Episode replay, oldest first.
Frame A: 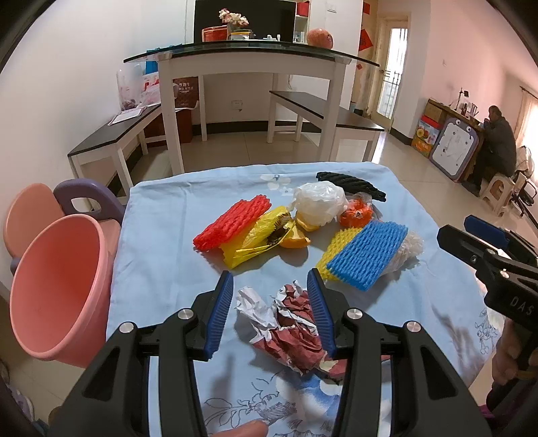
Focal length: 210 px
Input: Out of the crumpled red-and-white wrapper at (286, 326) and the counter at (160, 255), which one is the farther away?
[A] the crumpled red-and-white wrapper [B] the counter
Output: B
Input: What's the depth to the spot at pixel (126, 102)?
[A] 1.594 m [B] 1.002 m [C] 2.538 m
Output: B
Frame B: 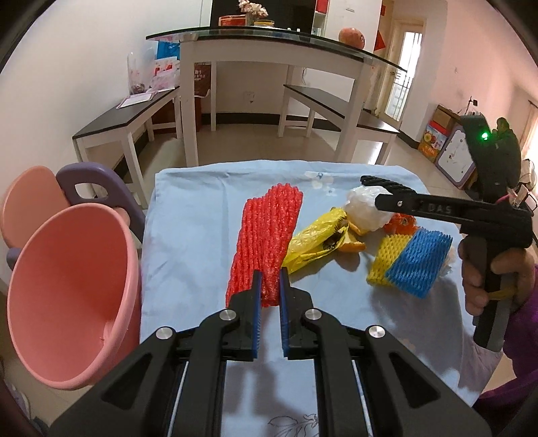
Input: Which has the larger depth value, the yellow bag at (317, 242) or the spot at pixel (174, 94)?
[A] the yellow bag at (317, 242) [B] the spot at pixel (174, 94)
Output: B
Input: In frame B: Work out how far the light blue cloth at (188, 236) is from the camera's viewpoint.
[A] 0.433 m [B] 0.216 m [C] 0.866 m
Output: B
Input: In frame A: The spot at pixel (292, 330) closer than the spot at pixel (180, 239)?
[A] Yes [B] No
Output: A
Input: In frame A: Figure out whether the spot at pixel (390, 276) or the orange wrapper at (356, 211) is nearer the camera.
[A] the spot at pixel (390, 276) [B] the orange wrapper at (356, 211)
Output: A
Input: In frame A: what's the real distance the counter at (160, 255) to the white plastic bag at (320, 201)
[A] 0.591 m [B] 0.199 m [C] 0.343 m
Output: B
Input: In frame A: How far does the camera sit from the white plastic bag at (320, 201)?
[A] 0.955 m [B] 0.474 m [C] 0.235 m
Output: C
